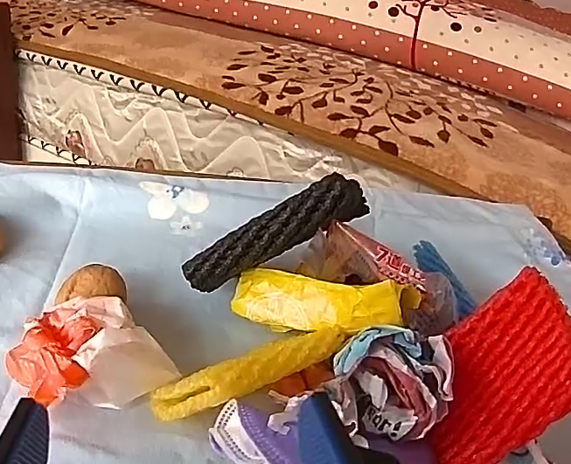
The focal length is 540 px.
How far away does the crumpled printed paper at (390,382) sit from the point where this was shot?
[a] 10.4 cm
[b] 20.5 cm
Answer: b
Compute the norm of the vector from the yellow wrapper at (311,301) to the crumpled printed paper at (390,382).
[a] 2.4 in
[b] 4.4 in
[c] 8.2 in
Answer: a
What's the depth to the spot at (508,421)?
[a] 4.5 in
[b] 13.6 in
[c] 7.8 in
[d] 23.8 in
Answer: c
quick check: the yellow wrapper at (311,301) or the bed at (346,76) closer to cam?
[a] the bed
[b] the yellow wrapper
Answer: b
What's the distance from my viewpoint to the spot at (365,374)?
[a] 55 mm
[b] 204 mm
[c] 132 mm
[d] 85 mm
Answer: b
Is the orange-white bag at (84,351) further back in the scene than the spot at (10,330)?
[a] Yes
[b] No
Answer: b
